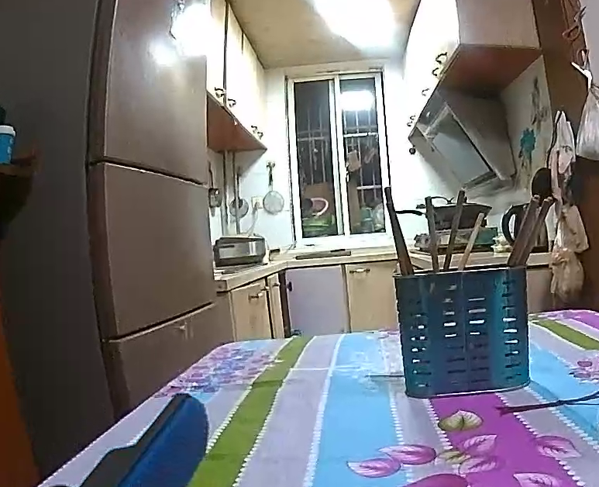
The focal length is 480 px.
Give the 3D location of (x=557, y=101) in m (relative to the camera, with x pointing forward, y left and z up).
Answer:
(1.569, -0.956, 0.562)

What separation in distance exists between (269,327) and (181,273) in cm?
128.0

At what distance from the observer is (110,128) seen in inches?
35.48

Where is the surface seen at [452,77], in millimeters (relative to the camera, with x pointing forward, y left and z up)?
(2116, -708, 808)

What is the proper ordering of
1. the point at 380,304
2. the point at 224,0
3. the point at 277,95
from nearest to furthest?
the point at 224,0 → the point at 380,304 → the point at 277,95

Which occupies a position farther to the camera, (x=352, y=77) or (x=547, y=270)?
(x=352, y=77)

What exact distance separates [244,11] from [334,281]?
72.34 inches

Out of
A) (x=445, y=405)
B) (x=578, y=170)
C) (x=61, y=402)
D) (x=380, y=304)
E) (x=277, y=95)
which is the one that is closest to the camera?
(x=445, y=405)

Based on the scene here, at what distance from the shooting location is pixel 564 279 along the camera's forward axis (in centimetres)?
147.7

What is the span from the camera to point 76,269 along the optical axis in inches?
35.27

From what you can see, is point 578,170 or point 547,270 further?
point 547,270

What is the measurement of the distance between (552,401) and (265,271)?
7.154 ft

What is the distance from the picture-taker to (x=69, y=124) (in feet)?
2.966

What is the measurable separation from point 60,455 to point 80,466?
680mm

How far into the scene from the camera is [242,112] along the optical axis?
9.351ft

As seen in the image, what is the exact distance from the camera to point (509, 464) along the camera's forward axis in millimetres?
308

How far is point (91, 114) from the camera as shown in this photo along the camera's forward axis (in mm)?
891

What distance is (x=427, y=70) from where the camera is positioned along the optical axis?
8.013ft

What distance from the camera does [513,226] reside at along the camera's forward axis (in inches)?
72.63

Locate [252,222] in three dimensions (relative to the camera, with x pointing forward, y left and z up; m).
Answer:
(3.675, 0.367, 0.158)

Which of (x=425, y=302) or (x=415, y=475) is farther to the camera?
(x=425, y=302)

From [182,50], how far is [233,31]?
5.177 feet

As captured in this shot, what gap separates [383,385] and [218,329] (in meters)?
0.878
